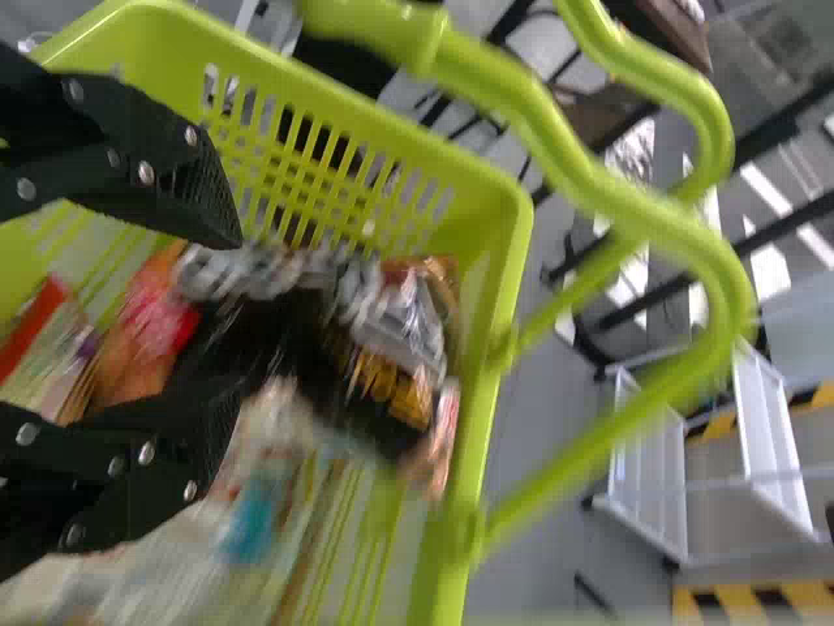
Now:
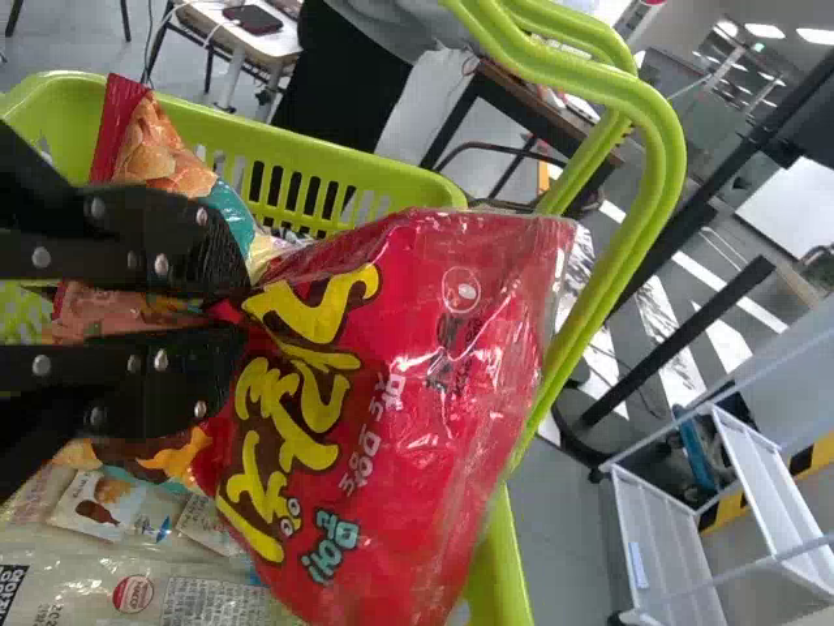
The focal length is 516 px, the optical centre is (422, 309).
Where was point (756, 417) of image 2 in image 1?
[772, 349]
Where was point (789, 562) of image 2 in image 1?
[759, 484]
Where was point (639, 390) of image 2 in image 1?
[663, 302]
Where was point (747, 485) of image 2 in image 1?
[741, 411]
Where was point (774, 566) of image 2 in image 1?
[744, 485]
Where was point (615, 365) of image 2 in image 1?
[646, 276]
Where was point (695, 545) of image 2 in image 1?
[677, 456]
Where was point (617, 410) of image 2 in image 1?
[636, 318]
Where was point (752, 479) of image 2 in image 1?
[749, 408]
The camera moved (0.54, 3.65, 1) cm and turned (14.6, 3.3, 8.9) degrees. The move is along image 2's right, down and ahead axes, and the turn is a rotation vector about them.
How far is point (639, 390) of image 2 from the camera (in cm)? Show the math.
Same point in image 1: (663, 302)
Lens distortion: small
Corrected for the turn = (663, 302) rotated by (-14.6, -3.3, -8.9) degrees = (638, 399)
Disparity in y = 399 - 390 = 9 px, too small to triangulate
Depth ≈ 246.6 cm
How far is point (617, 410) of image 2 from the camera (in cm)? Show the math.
Same point in image 1: (636, 318)
Lens distortion: small
Corrected for the turn = (636, 318) rotated by (-14.6, -3.3, -8.9) degrees = (617, 419)
Disparity in y = 419 - 410 = 9 px, too small to triangulate
Depth ≈ 220.9 cm
